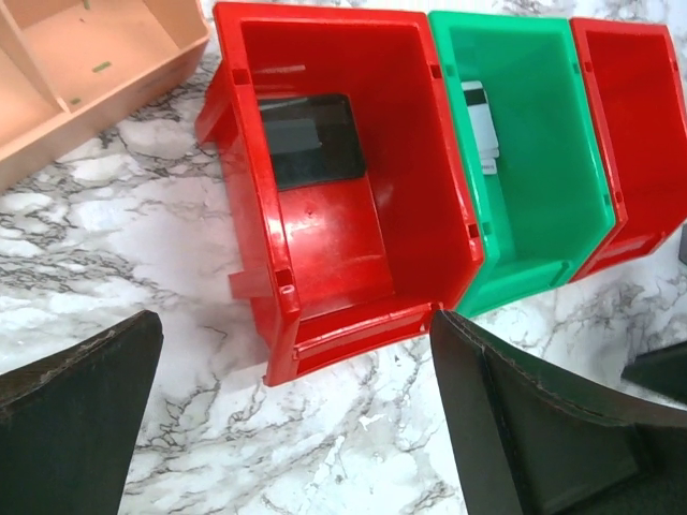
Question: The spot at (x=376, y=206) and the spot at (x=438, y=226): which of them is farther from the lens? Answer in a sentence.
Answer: I think the spot at (x=376, y=206).

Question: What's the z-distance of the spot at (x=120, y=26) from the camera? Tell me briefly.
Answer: Close to 24.9 cm.

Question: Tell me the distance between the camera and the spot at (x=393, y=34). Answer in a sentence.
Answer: It's 24.9 cm away.

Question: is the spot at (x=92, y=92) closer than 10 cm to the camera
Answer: No

